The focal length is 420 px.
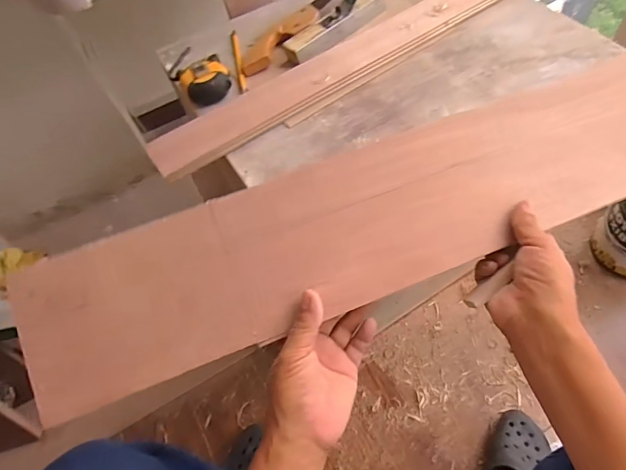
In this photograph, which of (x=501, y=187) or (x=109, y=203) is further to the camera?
(x=109, y=203)

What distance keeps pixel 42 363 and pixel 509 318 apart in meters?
0.426

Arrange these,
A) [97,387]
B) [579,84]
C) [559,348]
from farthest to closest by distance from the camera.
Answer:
1. [579,84]
2. [97,387]
3. [559,348]

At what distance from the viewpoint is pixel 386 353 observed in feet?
2.936

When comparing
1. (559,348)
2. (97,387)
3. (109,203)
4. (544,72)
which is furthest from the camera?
(109,203)

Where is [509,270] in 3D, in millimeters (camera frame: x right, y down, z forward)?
(192, 35, 388)

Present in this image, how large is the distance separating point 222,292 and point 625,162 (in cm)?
44.9

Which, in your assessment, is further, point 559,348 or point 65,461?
point 65,461

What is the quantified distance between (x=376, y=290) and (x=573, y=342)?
0.179m

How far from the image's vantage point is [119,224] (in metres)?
1.214

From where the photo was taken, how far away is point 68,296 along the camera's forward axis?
1.316 feet

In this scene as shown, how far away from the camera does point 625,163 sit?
0.424 metres

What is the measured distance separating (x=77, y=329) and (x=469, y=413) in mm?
710

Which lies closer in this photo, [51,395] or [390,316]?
[51,395]

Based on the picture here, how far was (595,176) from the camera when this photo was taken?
0.419m

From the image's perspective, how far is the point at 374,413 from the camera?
837mm

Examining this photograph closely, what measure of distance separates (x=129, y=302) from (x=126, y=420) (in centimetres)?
77.0

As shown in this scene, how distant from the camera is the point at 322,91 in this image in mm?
628

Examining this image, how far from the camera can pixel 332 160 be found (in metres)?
0.430

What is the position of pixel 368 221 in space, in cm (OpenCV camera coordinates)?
(5.7, -1.4, 42.2)

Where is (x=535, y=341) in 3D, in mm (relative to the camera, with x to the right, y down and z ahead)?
(195, 93, 346)

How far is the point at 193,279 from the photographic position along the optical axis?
40.9 cm

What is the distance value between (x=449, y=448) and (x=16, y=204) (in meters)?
1.227
